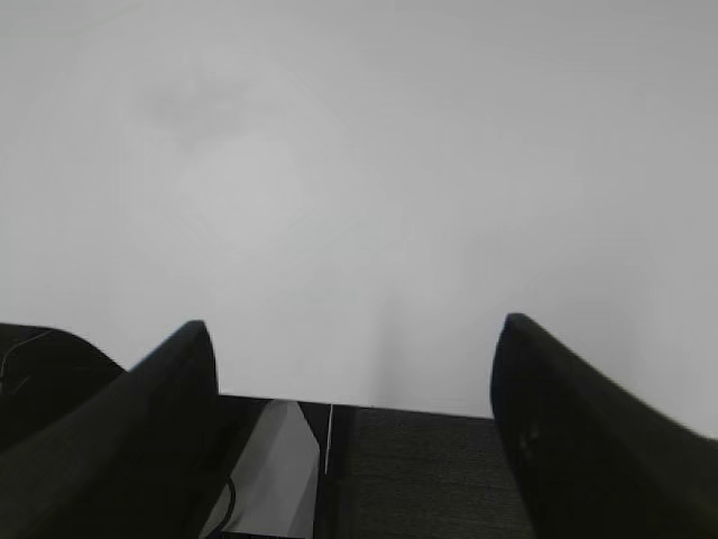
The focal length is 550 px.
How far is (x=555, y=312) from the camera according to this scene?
0.252 meters

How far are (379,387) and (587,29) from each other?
0.188m

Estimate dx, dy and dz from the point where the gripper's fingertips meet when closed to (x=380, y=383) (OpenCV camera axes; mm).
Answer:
(10, 37, 135)

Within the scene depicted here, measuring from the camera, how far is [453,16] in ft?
0.829

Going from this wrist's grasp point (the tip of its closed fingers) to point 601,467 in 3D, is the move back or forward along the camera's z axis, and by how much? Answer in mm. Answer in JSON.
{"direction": "back", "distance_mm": 43}

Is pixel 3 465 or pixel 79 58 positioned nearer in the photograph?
pixel 3 465

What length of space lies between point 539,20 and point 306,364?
7.47 inches

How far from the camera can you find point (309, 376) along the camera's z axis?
25.8cm

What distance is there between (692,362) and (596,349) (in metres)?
0.043

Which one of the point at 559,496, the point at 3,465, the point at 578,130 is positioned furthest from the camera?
the point at 578,130

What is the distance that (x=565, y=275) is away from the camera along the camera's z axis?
0.252m

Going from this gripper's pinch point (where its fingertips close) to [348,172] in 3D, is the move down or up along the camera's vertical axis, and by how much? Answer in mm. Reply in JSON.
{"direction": "up", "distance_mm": 61}

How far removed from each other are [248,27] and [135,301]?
0.454ft

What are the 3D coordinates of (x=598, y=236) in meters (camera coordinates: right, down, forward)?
(0.108, -0.006, 0.251)

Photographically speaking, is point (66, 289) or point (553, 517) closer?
point (553, 517)

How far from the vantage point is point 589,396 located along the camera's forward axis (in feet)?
0.287

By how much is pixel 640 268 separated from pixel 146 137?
23.5 centimetres

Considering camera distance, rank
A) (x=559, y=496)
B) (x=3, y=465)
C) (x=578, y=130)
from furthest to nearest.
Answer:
(x=578, y=130) → (x=559, y=496) → (x=3, y=465)

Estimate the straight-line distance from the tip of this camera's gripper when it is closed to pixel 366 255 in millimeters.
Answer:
137

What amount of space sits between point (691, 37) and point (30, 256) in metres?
0.320

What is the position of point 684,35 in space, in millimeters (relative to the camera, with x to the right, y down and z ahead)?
(145, -96, 249)

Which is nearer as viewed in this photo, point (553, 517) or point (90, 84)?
point (553, 517)

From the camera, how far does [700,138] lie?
0.249m

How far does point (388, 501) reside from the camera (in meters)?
0.812

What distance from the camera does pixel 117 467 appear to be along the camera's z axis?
72 millimetres

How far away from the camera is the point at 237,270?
10.18 inches

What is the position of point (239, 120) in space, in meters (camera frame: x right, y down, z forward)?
(-0.057, -0.060, 0.257)
